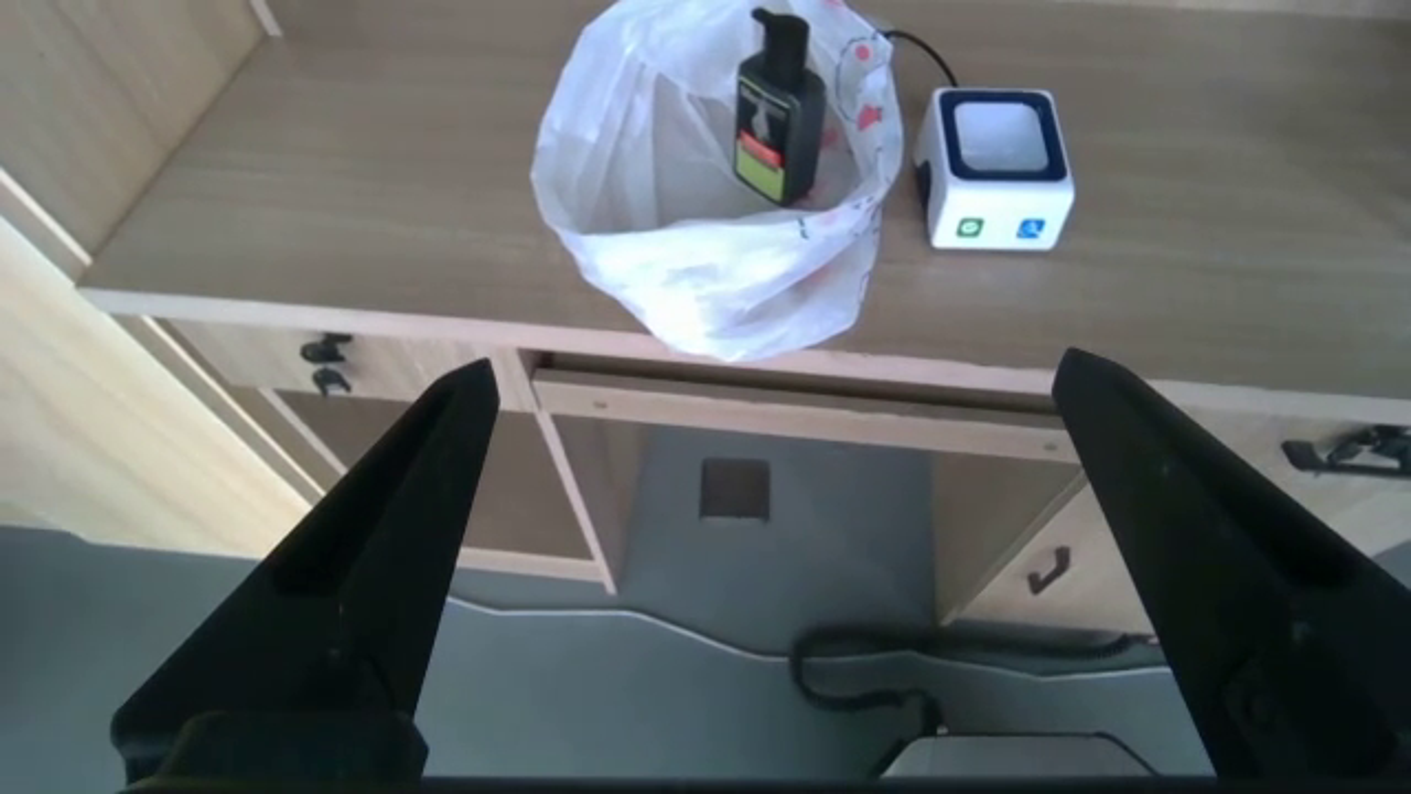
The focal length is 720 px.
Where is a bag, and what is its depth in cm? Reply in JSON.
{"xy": [706, 287], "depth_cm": 45.9}
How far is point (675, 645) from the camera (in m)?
1.096
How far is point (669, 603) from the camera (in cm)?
112.6
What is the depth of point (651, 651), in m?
1.090
